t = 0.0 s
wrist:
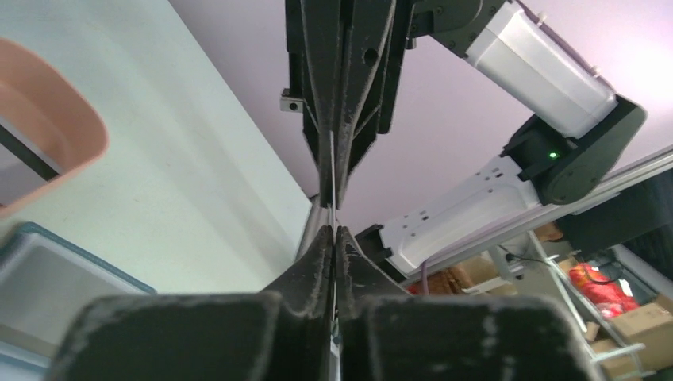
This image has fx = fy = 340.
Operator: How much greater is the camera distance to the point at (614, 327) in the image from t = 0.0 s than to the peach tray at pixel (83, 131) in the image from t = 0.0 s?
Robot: 2896 mm
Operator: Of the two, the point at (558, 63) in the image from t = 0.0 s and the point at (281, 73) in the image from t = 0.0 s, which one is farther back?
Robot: The point at (281, 73) in the image from t = 0.0 s
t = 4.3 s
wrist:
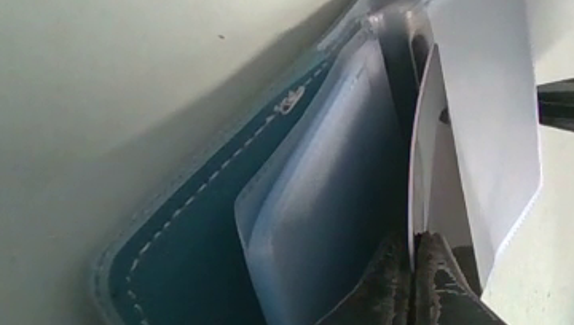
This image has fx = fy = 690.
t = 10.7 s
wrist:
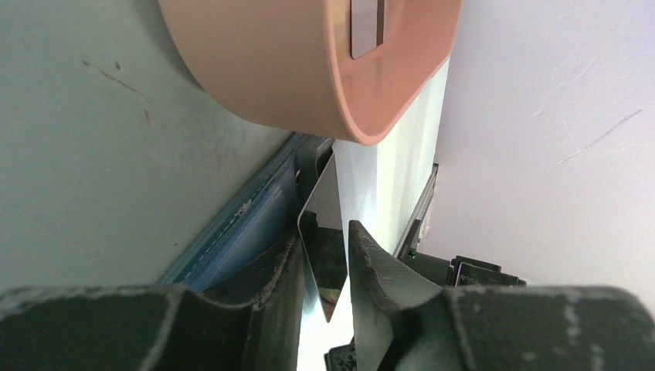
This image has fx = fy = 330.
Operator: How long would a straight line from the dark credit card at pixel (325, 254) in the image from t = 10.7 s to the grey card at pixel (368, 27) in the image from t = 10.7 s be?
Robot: 116 mm
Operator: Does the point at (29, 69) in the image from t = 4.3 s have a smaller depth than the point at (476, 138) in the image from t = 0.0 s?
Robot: Yes
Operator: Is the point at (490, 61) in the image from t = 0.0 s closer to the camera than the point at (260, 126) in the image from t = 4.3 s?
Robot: No
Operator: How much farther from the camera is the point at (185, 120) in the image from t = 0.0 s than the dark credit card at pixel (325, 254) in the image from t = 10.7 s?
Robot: 305 mm
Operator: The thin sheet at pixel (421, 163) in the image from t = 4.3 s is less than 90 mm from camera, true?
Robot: No
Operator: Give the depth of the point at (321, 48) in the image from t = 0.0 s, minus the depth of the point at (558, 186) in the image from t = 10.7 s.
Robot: -462 mm
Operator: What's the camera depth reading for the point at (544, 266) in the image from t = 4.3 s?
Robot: 301 mm
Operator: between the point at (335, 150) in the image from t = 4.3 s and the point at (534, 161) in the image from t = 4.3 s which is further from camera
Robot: The point at (534, 161) in the image from t = 4.3 s
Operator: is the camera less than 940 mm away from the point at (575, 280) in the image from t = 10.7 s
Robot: Yes
